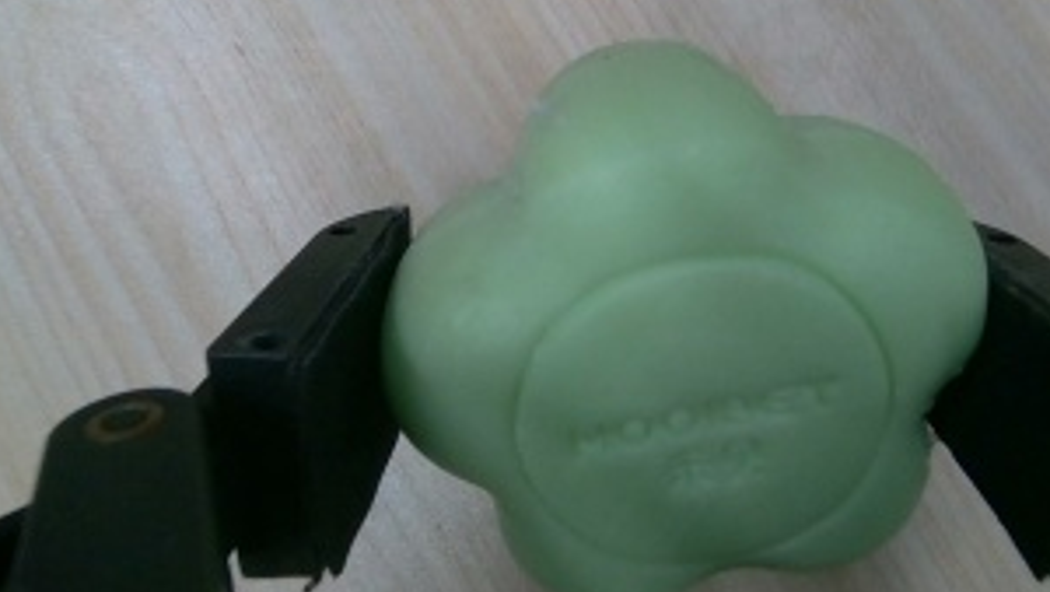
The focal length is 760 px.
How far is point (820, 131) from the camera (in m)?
0.07
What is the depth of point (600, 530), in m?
0.07
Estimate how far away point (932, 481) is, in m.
0.12
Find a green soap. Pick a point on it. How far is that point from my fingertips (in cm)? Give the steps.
Where the fingertips would meet: at (642, 257), depth ≈ 11.2 cm
Green soap: at (691, 303), depth ≈ 6.5 cm
Ahead = object depth − fingertip depth = 6.5 − 11.2 = -4.7 cm
Right of the fingertips ≈ 0.0 cm
Down from the fingertips ≈ 0.0 cm
Straight-line distance = √(ahead² + right² + down²) = √((-4.7)² + 0.0² + 0.0²) = 4.7 cm
